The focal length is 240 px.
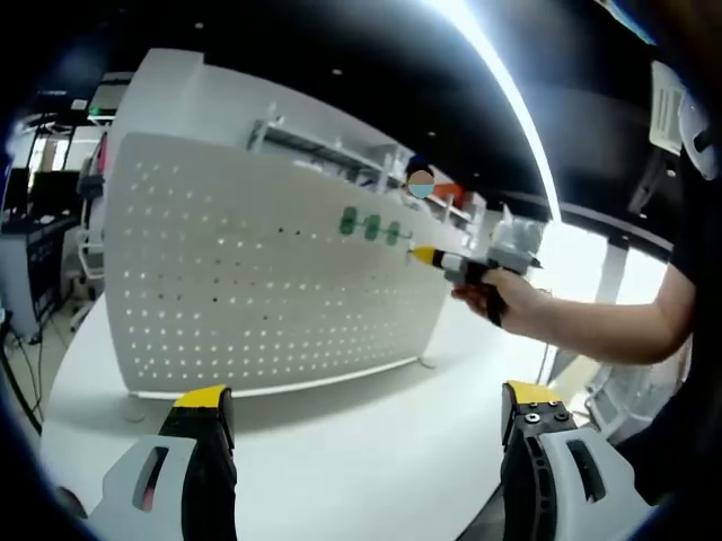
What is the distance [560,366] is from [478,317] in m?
0.608

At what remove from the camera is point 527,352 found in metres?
0.881

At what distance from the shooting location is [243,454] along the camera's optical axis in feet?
0.733

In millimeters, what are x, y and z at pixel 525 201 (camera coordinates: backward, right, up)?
(-4062, 3379, 1576)

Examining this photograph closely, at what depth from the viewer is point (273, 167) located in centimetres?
26.4

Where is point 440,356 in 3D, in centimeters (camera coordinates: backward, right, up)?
(-69.2, 23.6, -25.2)

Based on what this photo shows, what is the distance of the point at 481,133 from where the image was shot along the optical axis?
258.0cm

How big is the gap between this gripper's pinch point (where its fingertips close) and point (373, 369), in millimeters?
442

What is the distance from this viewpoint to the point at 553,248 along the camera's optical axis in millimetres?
4003

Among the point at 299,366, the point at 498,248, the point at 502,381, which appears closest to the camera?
the point at 498,248

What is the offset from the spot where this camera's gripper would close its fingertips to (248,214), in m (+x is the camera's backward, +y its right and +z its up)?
(-0.142, -0.141, 0.126)

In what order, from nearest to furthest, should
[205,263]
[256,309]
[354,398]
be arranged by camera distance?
[205,263]
[256,309]
[354,398]

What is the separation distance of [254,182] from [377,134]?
11.422ft

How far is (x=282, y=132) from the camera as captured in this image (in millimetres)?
1904

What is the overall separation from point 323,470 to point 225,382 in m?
0.202

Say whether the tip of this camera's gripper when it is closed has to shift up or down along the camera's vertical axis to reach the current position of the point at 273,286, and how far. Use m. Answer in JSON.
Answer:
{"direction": "up", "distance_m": 0.035}

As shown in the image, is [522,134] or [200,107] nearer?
[200,107]

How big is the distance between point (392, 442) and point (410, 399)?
140 millimetres

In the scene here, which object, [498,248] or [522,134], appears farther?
[522,134]

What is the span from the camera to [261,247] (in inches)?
11.42

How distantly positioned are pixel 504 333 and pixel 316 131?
114.97 inches

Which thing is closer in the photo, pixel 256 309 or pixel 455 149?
pixel 256 309

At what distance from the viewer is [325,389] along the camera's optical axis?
428mm

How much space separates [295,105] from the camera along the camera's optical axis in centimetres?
228.3

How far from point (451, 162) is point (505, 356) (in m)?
3.841

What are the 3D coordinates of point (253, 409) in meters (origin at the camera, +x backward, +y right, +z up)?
(-0.314, -0.180, -0.216)

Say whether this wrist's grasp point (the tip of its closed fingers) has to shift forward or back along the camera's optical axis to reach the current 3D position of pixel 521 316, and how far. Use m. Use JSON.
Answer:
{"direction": "forward", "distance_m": 0.132}
